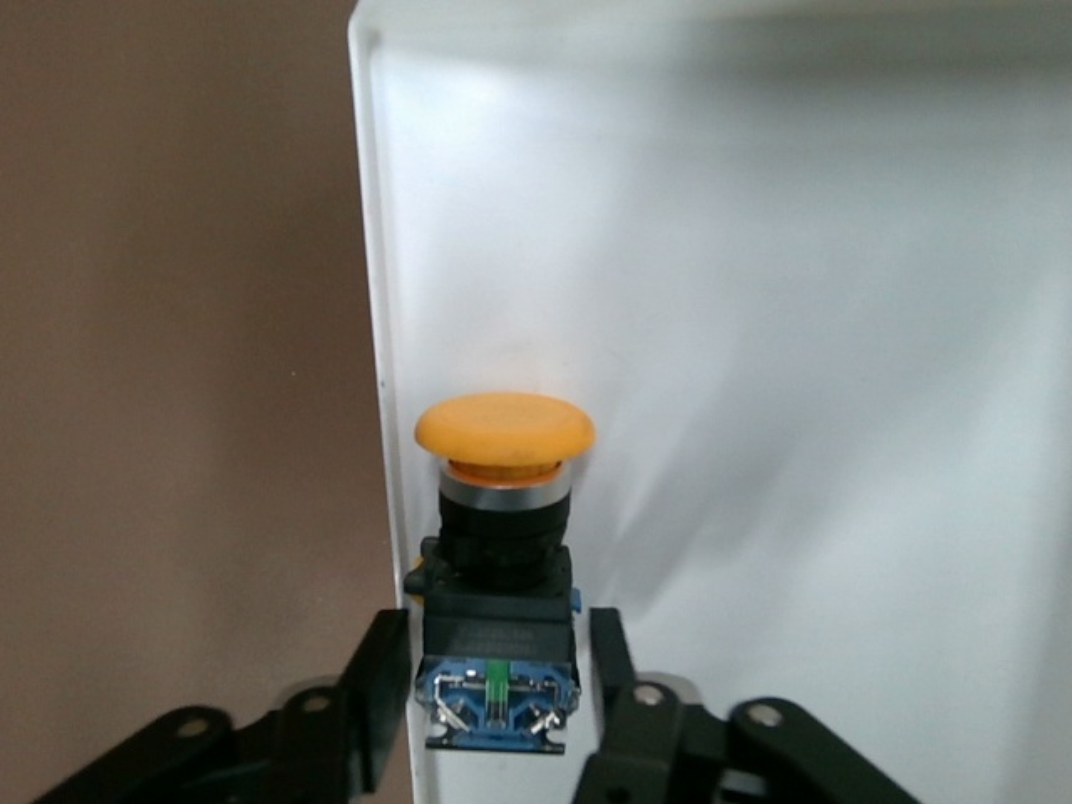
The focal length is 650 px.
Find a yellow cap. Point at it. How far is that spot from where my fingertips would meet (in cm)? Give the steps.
Where the fingertips would meet: pixel (497, 640), depth ≈ 16.4 cm
Yellow cap: pixel (496, 436), depth ≈ 13.3 cm
Forward = object depth - fingertip depth = 13.3 - 16.4 = -3.1 cm
Right of the fingertips ≈ 0.2 cm
Down from the fingertips ≈ -5.3 cm
Straight-line distance = √(forward² + right² + down²) = √((-3.1)² + 0.2² + (-5.3)²) = 6.1 cm
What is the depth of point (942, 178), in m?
0.15
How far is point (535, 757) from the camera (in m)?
0.19
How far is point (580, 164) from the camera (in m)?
0.15
